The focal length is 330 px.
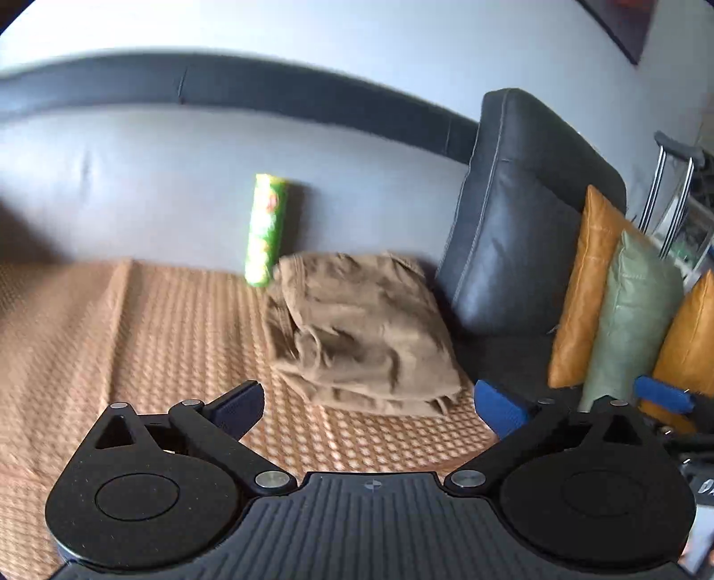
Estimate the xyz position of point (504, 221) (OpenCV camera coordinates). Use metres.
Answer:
(0.283, -0.162, 0.616)

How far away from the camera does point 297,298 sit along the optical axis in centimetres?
50.5

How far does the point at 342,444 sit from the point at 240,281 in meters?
0.395

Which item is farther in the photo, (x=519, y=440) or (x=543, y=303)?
(x=543, y=303)

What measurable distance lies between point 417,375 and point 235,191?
468 mm

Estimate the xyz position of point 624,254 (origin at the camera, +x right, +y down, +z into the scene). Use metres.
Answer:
(0.491, -0.089, 0.476)

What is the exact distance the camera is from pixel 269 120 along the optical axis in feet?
1.772

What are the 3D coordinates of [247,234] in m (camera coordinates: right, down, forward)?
(-0.234, -0.134, 0.624)

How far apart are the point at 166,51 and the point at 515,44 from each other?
2.589ft

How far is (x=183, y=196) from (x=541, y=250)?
29.33 inches

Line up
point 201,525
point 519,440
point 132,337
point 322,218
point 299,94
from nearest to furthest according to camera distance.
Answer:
point 201,525 < point 519,440 < point 132,337 < point 299,94 < point 322,218

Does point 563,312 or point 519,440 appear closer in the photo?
point 519,440

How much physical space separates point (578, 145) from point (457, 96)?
1.075 ft

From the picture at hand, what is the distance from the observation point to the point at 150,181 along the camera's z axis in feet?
1.642

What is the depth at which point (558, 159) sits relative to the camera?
60.2 cm

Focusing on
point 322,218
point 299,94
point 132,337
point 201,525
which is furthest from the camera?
point 322,218

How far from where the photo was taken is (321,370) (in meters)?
0.426

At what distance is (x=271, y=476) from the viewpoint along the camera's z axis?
61 millimetres

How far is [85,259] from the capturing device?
50.1 cm

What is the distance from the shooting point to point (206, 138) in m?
0.510

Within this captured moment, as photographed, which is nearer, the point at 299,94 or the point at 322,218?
the point at 299,94

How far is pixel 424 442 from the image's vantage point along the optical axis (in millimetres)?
432

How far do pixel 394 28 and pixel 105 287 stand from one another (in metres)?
0.777
